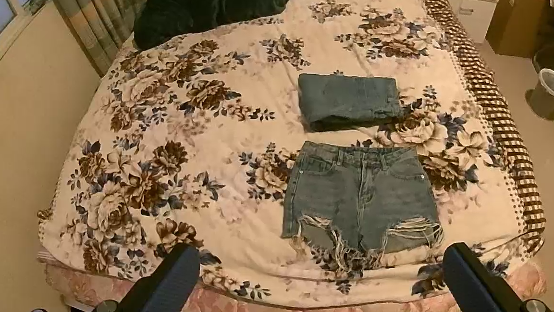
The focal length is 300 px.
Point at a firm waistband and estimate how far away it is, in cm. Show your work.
Location: (343, 155)
Edge pixels: (300, 152), (402, 158)
Span in pixels = sqrt((402 - 300)^2 + (158 - 152)^2) = 102 px
Physical span ≈ 30.0 cm
Depth = focal length * physical span / span in pixels = 300 * 30.0 / 102 = 88.2 cm
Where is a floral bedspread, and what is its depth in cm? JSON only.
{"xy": [191, 133], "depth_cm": 92.5}
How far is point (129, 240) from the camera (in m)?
0.729
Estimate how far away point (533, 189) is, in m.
0.775
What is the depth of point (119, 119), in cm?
97.5
